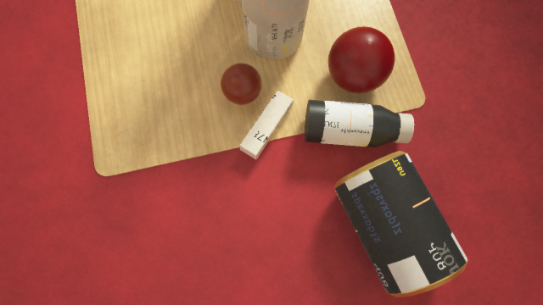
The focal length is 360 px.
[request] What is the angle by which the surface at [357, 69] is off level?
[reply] Approx. 48°
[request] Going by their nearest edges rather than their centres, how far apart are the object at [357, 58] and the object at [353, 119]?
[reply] Approx. 1.2 cm
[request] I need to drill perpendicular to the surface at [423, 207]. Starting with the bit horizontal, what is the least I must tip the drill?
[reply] Approx. 68°
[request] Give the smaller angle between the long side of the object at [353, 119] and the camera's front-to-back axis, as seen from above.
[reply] Approx. 89°
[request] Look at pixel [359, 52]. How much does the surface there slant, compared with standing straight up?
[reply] Approx. 67°
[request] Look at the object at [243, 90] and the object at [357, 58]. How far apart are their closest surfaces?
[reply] Approx. 7.1 cm
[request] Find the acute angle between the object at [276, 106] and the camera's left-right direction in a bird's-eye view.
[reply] Approx. 58°
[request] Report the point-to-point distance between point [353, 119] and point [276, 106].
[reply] Approx. 8.0 cm
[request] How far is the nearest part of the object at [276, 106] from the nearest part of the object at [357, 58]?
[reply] Approx. 4.6 cm
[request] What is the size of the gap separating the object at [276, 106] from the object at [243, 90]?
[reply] Approx. 1.3 cm
